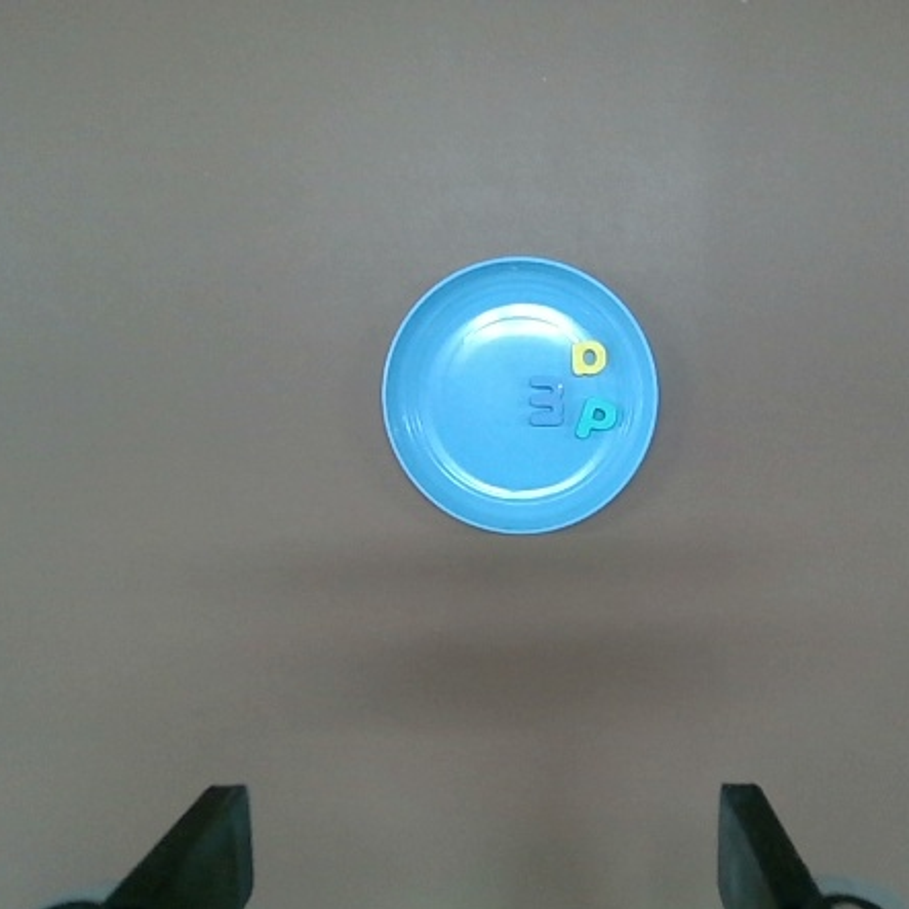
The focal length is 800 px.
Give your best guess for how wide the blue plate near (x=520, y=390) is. approximately 0.197 m
